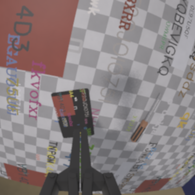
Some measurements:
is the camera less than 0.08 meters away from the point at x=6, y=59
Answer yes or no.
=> No
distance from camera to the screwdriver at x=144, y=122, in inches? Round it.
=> 9
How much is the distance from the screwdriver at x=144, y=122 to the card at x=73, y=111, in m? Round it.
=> 0.11
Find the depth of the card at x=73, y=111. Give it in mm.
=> 210
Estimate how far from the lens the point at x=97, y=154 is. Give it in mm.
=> 261
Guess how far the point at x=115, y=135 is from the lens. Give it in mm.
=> 242
